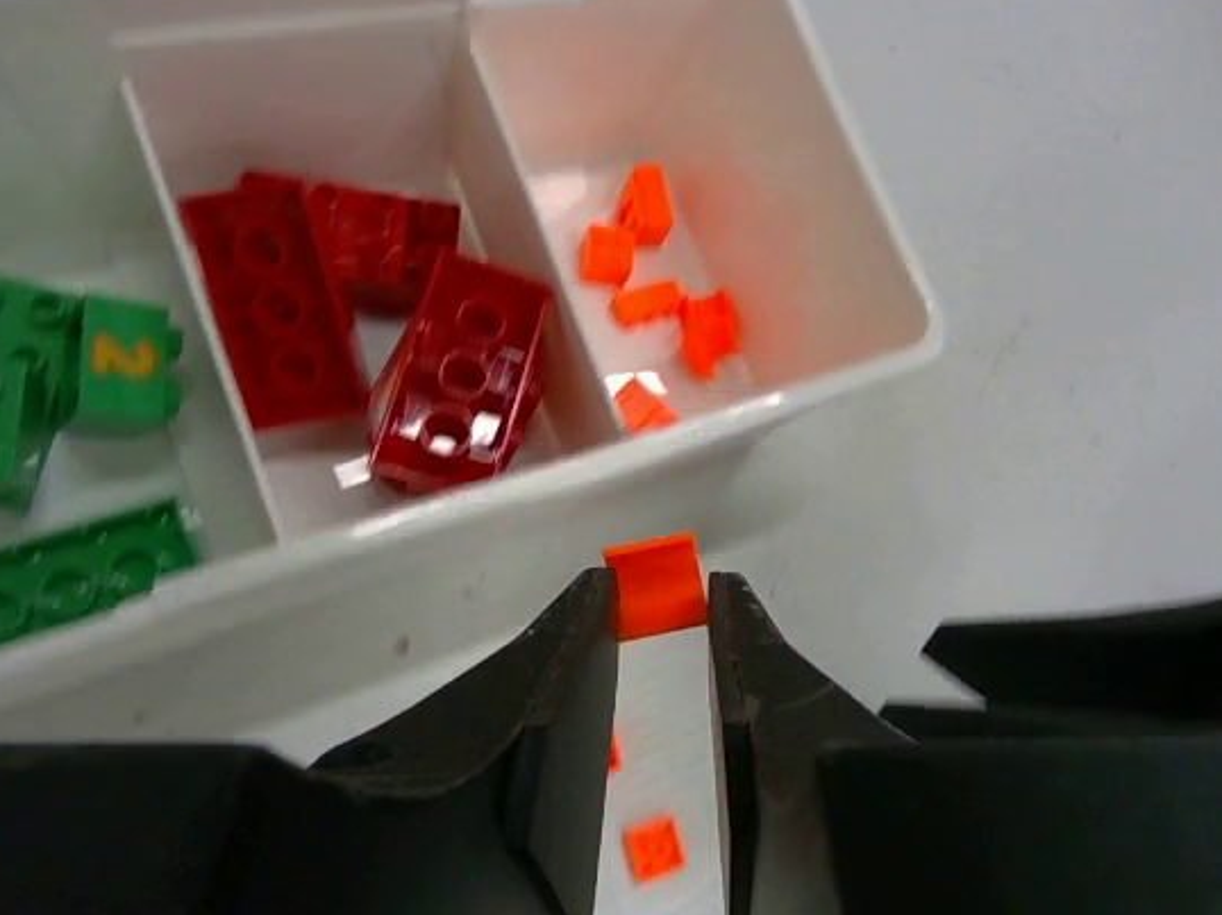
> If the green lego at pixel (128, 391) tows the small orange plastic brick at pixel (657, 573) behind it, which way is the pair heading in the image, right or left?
left
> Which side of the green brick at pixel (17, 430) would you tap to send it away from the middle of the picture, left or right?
right
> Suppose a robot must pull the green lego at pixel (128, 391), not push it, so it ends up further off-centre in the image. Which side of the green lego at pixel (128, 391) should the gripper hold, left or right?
left
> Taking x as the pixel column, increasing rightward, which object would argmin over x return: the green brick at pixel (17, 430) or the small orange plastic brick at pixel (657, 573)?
the green brick
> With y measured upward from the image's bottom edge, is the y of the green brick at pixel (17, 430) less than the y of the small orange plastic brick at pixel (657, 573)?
no
